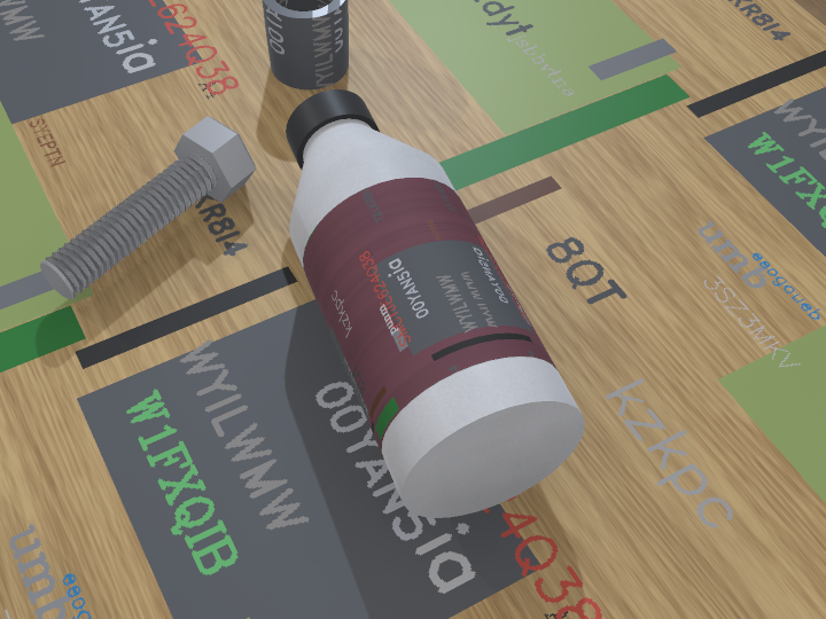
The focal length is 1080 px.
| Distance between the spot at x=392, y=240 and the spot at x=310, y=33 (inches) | 5.2 |
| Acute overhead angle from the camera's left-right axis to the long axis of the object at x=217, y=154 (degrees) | 51 |
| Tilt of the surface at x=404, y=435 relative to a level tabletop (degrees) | 58 |
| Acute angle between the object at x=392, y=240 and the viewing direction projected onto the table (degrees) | 23 |
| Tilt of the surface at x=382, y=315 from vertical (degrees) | 52 |
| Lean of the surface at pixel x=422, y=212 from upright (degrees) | 78 |
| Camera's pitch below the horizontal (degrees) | 53 |
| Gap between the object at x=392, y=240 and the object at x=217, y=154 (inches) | 0.6 |
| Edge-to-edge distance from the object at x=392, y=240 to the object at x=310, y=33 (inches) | 1.9 |
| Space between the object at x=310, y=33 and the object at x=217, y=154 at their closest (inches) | 1.9 |
